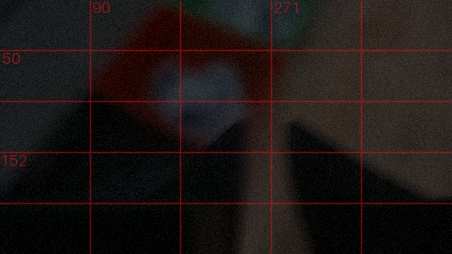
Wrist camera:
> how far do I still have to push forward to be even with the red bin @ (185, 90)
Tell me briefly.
Around 7.8 inches forward.
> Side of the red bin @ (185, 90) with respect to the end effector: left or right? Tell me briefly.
Easy: left.
